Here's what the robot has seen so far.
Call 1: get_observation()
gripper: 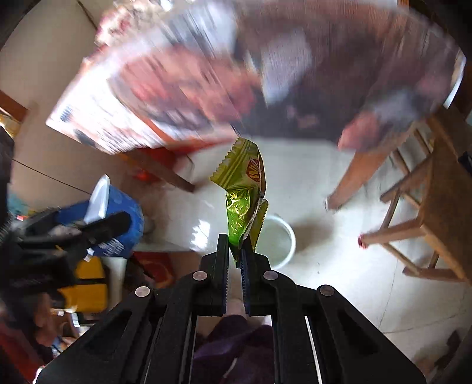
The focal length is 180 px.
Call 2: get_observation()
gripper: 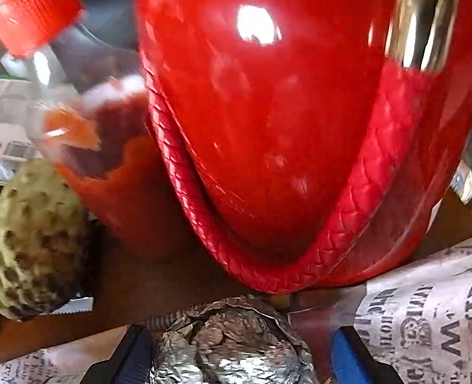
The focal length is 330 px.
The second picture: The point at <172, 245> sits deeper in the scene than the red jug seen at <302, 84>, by 10 cm.
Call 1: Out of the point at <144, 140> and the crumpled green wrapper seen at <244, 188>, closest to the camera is the crumpled green wrapper seen at <244, 188>.
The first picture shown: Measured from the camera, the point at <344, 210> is 62 cm away.
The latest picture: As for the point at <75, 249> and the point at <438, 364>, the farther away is the point at <75, 249>.
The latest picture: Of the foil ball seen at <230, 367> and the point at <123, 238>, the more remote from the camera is the point at <123, 238>.
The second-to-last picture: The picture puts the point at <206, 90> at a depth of 17 cm.
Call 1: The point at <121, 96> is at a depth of 18 cm.
